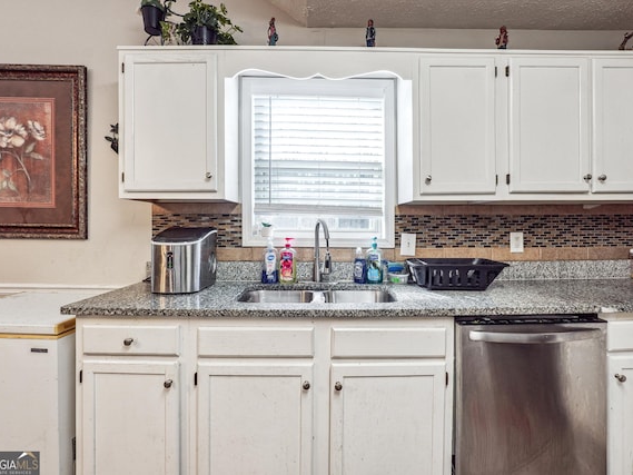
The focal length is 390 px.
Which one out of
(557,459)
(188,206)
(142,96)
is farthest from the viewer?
(188,206)

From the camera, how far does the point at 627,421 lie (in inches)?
59.6

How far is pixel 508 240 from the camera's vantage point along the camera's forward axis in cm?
221

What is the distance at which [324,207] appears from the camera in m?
2.26

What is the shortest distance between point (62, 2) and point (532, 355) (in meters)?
2.96

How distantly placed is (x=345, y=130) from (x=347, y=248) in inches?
26.6

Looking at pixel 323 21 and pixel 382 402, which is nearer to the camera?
pixel 382 402

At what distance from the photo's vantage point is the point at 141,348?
59.0 inches

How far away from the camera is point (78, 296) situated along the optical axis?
86.5 inches

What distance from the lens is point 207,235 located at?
188cm

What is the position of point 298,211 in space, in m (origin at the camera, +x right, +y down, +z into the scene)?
(-0.10, -0.15, 2.26)

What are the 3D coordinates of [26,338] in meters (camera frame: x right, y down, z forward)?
(-1.12, 0.39, 1.55)

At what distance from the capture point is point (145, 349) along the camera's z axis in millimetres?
1500

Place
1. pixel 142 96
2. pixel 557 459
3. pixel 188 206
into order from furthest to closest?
pixel 188 206 → pixel 142 96 → pixel 557 459

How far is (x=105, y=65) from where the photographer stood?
2.25 metres

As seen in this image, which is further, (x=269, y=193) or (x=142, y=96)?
(x=269, y=193)

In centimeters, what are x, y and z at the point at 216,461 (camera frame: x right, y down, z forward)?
(-38, 85, 150)

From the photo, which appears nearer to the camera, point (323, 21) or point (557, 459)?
point (557, 459)

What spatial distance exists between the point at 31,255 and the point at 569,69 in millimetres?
3011

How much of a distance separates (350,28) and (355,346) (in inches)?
69.0

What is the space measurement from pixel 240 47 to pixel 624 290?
2140mm

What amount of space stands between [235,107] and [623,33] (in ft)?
7.39

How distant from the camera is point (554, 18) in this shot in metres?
2.09
